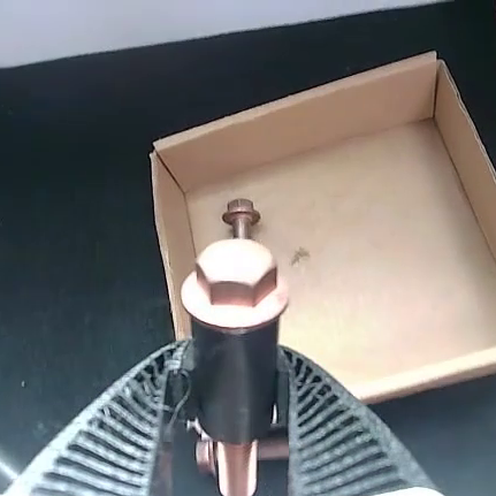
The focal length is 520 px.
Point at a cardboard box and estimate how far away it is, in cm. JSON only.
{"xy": [390, 242], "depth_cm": 26.9}
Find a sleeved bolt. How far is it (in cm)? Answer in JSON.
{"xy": [235, 289], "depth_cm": 10.7}
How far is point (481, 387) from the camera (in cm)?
24.3
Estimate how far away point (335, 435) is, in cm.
9.6
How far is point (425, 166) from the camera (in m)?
0.28
